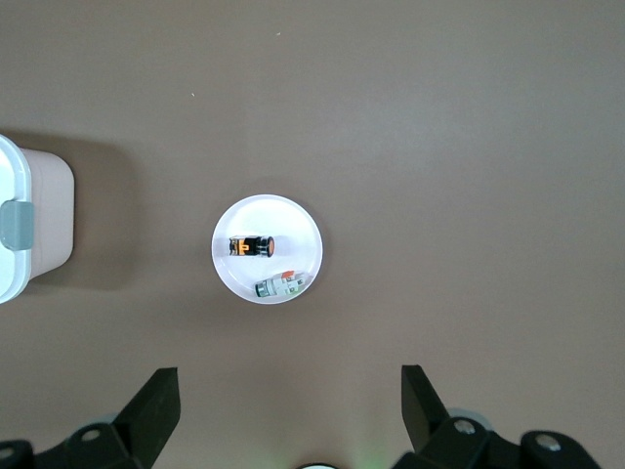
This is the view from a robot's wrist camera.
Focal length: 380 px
Q: Which one is more in the foreground, the white plate or the grey latch?
A: the grey latch B: the white plate
A: A
Q: What's the actual width across the white plate?
A: 18 centimeters B: 29 centimeters C: 12 centimeters D: 45 centimeters
A: A
